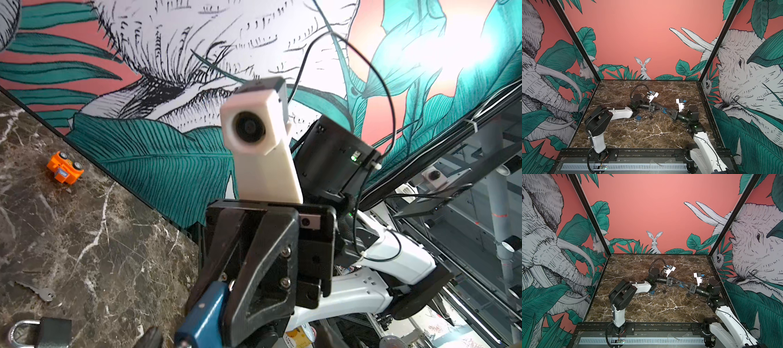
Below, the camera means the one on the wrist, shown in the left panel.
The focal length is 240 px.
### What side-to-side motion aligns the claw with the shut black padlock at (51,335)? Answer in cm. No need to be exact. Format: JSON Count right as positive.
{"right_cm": -18}

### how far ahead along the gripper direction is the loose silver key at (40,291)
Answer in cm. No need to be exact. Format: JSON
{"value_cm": 13}

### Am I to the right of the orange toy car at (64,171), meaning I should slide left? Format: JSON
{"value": true}

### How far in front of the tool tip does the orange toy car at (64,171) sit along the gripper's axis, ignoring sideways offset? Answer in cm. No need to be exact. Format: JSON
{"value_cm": 28}

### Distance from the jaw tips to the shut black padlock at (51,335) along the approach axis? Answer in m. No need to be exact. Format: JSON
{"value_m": 0.09}

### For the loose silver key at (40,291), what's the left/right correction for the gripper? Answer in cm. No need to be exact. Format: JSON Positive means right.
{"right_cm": -21}

